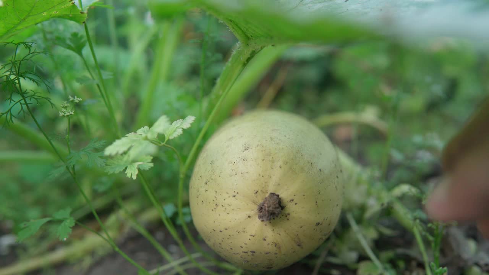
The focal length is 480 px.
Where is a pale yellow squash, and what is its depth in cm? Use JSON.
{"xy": [270, 177], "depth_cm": 37.3}
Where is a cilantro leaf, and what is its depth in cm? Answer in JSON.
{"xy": [128, 165], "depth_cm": 35.0}
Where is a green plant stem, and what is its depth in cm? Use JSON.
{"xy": [66, 166], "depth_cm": 38.0}
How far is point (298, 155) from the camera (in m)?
0.385
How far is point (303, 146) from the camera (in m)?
0.393
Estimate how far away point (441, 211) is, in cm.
32.3
